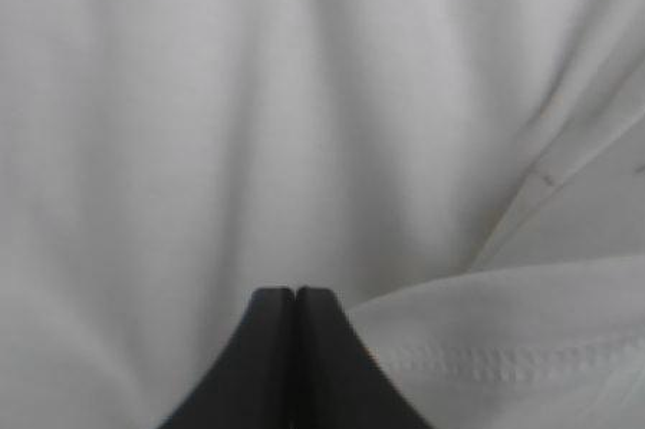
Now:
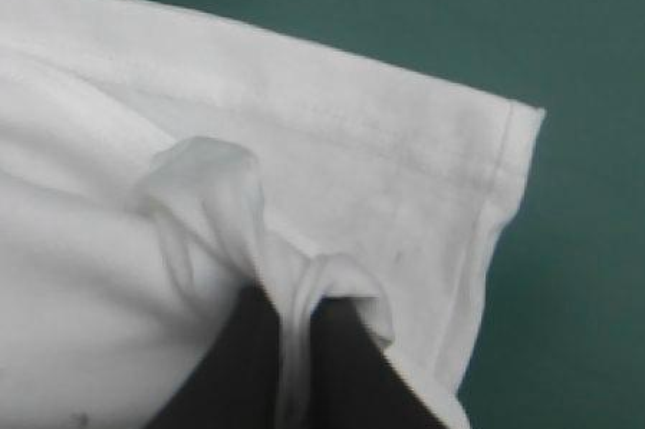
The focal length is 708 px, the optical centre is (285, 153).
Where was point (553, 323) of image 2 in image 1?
out of view
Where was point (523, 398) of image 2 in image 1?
out of view
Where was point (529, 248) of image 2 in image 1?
out of view
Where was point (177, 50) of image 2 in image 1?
out of view
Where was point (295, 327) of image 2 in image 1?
moved
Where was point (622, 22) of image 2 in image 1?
out of view
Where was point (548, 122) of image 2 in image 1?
out of view
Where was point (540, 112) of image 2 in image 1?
out of view
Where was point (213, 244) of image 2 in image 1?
out of view
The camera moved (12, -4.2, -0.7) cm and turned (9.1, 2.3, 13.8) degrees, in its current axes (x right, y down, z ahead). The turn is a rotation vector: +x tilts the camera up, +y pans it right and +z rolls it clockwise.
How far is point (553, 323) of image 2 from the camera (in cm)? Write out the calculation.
Match in image 1: out of view, so can't triangulate
Estimated depth ≈ 16.9 cm
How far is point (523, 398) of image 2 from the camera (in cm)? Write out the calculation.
Match in image 1: out of view, so can't triangulate
Estimated depth ≈ 16.9 cm
